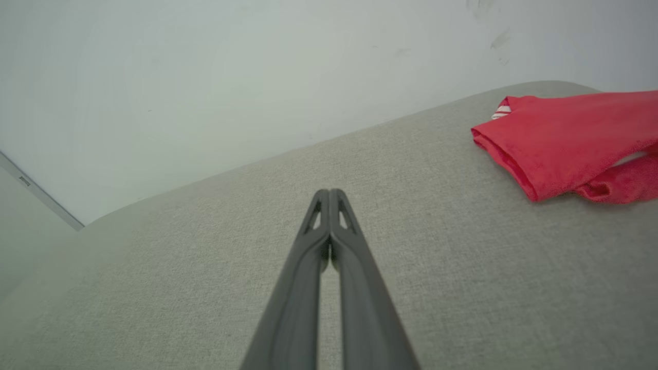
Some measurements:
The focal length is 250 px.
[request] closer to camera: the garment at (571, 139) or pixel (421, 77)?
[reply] the garment at (571, 139)
